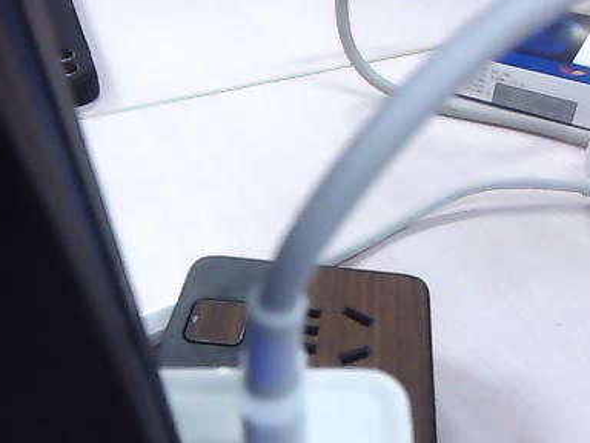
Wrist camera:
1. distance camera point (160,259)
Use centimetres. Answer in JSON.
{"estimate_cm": 26.0}
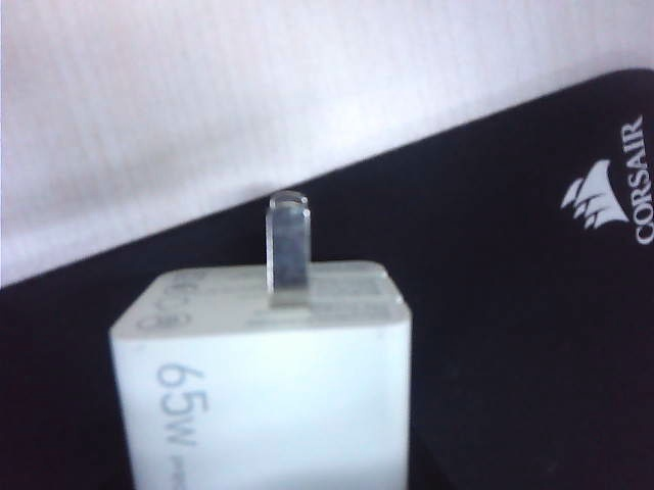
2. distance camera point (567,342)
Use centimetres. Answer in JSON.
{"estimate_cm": 13.1}
